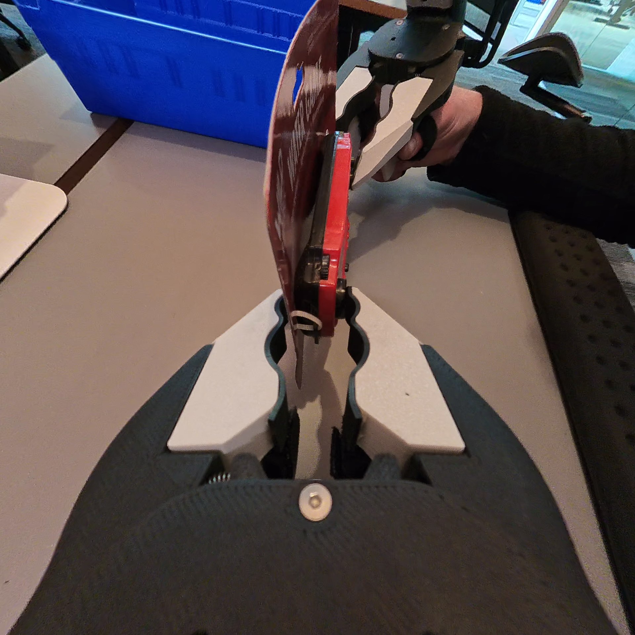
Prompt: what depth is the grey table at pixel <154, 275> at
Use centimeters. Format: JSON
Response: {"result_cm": 24.3}

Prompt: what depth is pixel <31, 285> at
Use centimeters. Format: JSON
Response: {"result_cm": 22.3}

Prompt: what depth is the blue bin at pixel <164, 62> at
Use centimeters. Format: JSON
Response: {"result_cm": 27.7}

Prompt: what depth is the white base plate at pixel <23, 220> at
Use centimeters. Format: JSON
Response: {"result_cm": 24.7}

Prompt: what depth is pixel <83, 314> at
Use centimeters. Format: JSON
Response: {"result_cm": 21.8}

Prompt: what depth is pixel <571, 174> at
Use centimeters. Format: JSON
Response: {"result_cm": 29.1}

